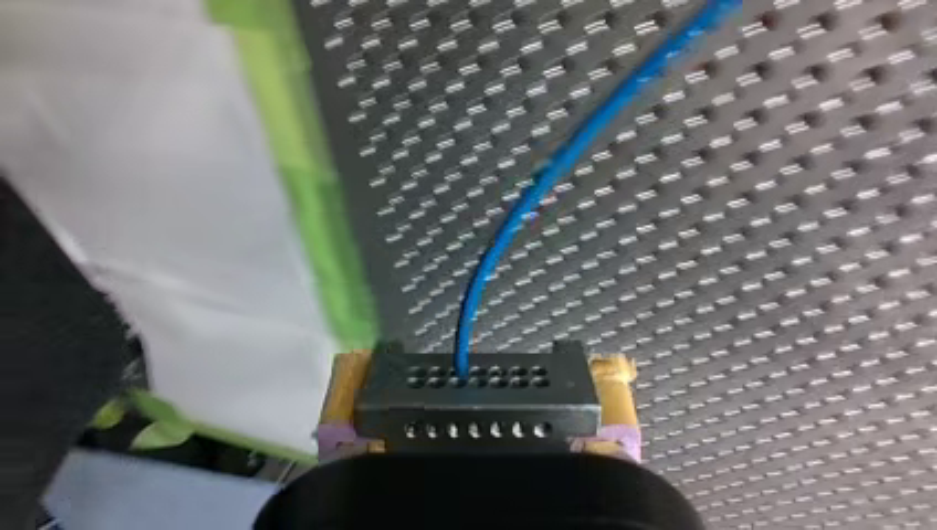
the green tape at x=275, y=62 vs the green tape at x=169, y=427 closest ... green tape at x=275, y=62
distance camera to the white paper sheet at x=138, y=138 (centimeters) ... 43.5
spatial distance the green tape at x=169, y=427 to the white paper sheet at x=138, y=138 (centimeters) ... 41.0
